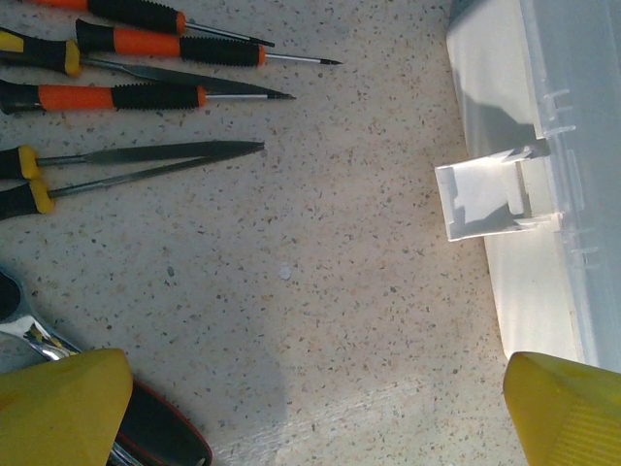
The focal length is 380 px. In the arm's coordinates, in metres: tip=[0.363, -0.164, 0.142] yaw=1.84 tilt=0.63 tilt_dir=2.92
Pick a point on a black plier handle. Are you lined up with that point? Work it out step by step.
Black plier handle: pixel (165, 442)
Where the gripper would land if lowered vertically: (242, 308)
Error right in the picture ~ -0.039 m
Error up in the picture ~ -0.062 m
Picture right, in the arm's axes = (cos(yaw), sin(yaw)) = (cos(1.84), sin(1.84)) = (-0.266, 0.964)
Picture up, in the arm's axes = (-sin(yaw), cos(yaw)) = (-0.964, -0.266)
Move = error right * picture right + error up * picture up = -0.039 * (-0.266, 0.964) + (-0.062) * (-0.964, -0.266) = (0.070, -0.021) m
Target = tip + move = (0.363, -0.164) + (0.070, -0.021) = (0.433, -0.185) m
Length of the move = sqrt(0.070**2 + (-0.021)**2) = 0.073 m
Lined up (within 0.02 m)? 0.073 >= 0.02, so no
